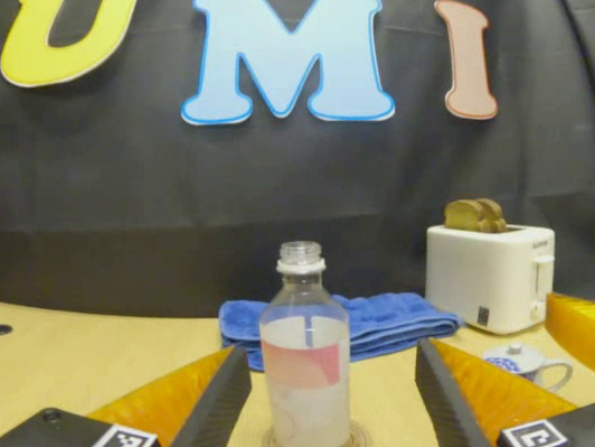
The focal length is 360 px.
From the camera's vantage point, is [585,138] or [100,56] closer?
[100,56]

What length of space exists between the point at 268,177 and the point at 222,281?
212 mm

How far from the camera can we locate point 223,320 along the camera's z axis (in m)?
0.49

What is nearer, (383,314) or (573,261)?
(383,314)

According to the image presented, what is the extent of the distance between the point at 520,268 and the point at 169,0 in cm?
80.4

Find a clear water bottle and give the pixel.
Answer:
(307, 354)

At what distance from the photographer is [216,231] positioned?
57.4 centimetres

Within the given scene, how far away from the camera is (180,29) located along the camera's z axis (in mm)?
544

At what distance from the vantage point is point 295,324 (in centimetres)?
21.6

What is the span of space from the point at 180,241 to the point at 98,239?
0.15 meters

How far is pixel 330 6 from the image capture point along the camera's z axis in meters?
0.57

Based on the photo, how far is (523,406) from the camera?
0.255 feet

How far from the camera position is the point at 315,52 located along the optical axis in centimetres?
57.0

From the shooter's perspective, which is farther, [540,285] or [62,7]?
[62,7]

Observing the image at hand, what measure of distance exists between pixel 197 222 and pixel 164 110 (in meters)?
0.22

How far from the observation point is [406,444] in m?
0.25

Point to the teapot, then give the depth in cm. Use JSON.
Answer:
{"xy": [531, 363], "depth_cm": 24.5}

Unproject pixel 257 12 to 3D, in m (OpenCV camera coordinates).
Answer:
(-0.082, -0.440, 0.554)

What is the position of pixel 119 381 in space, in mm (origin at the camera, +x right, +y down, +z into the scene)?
(-224, 226, 366)
